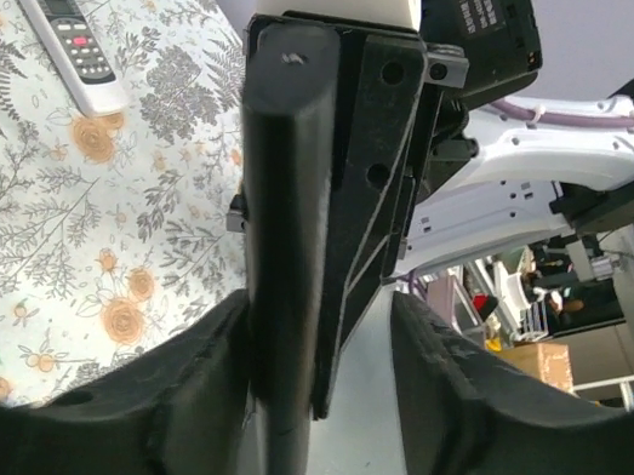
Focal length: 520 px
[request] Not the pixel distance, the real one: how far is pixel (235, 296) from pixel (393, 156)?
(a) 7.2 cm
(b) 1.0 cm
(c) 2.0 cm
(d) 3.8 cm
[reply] (a)
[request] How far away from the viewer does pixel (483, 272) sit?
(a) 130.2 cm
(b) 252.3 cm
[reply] (a)
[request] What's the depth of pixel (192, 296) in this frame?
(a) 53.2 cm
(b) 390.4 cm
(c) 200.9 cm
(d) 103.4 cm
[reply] (a)
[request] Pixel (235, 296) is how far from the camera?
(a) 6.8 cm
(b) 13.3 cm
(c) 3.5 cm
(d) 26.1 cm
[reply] (b)
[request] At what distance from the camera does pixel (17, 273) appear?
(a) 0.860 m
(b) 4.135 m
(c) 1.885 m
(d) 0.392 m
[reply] (d)
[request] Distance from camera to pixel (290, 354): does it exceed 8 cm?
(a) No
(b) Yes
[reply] (b)
